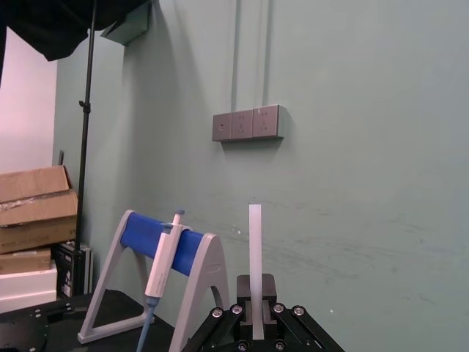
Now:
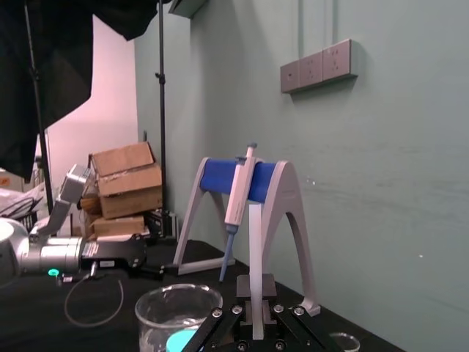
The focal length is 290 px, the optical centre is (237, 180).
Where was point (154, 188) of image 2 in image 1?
[68, 218]
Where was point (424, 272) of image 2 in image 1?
[334, 326]
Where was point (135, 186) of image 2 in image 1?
[44, 215]
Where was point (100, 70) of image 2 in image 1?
[10, 78]
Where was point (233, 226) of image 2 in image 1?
[154, 298]
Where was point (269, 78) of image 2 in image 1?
[201, 123]
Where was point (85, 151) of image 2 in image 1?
out of view
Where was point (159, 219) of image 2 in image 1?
[70, 254]
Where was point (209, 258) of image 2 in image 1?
[126, 318]
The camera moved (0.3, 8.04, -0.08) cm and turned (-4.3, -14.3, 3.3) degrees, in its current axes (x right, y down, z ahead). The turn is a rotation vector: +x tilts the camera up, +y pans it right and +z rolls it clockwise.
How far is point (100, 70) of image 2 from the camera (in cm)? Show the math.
Match in image 1: (10, 78)
Lens distortion: small
Corrected for the turn = (10, 78) rotated by (4.3, 14.3, -3.3) degrees = (100, 79)
Parallax in y = 79 - 70 = 9 px, too small to triangulate
Depth by eye ≈ 244.0 cm
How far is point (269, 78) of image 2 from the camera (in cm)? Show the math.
Match in image 1: (201, 123)
Lens distortion: small
Corrected for the turn = (201, 123) rotated by (4.3, 14.3, -3.3) degrees = (270, 100)
Parallax in y = 100 - 78 = 22 px
Pixels from centre = 100 - 180 = -80 px
Depth = (focal length × move down - pixels from centre × move ahead) / parallax = (290 × 8.04 - (-80) × (-0.08)) / 22 = (2331.6 - 6.4) / 22 = 2325.2 / 22 = 105.7 cm
